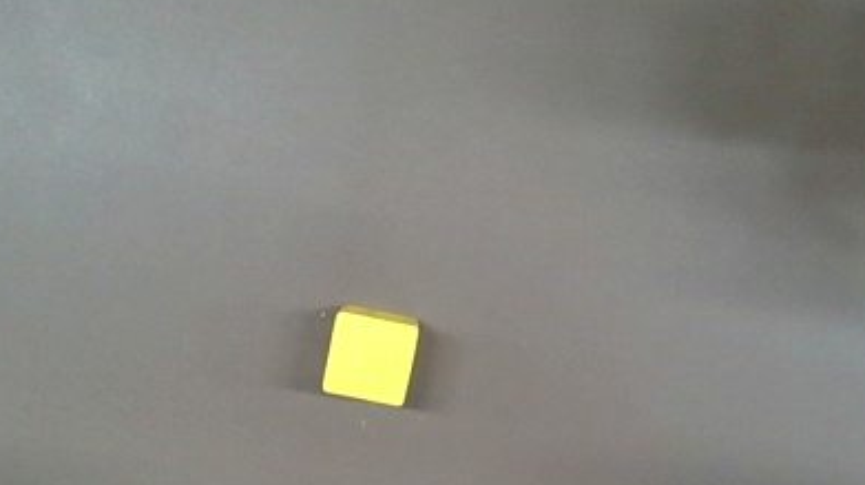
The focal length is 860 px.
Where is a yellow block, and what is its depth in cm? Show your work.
Pixel: (374, 344)
Edges: (362, 400), (379, 311)
Apparent span = √((379 − 362)² + (400 − 311)²) = 91 px
Actual span ≈ 5.4 cm
Distance from the camera = focal length × actual span / apparent span = 860 × 5.4 / 91 = 51.0 cm
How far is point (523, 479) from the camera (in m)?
0.57
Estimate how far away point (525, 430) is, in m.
0.57
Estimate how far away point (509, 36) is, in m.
0.53
